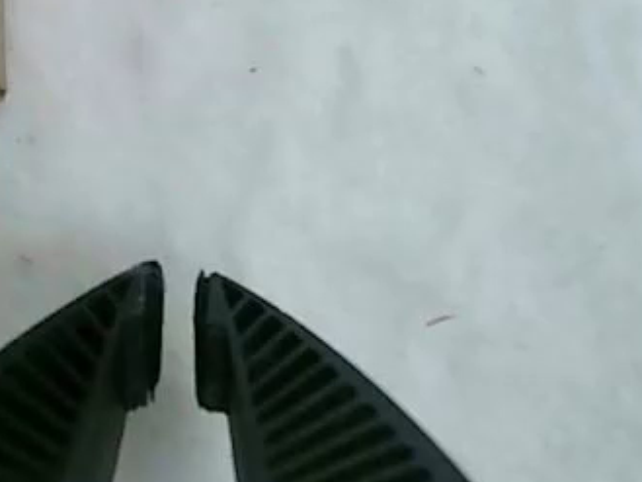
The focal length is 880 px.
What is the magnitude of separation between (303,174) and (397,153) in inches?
0.78

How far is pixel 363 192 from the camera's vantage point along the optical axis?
184 millimetres

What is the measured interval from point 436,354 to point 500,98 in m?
0.055

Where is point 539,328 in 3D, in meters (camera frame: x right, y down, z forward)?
(0.043, 0.017, 0.188)

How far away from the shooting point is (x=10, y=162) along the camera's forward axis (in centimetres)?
17.2

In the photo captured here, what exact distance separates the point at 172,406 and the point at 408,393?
47 millimetres

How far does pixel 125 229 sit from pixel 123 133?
0.065ft

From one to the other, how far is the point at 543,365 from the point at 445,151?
0.047m

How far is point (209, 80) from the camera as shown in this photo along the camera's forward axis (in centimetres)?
18.0

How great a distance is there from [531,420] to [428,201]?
1.86 inches

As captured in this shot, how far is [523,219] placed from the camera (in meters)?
0.189

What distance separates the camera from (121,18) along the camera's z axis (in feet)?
0.585

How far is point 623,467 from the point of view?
0.189 metres

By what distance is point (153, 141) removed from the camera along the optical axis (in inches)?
6.98

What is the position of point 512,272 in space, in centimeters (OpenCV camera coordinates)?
(3.8, 0.6, 18.8)

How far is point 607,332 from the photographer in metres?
0.190

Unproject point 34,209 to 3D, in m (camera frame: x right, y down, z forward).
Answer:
(-0.057, -0.006, 0.172)

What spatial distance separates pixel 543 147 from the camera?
191mm
